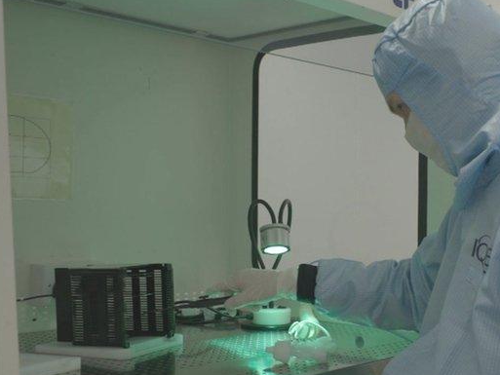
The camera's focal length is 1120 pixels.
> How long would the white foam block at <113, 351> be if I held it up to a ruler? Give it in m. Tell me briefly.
It comes to about 0.31 meters.
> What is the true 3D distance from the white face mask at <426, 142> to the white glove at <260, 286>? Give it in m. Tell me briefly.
approx 0.65 meters
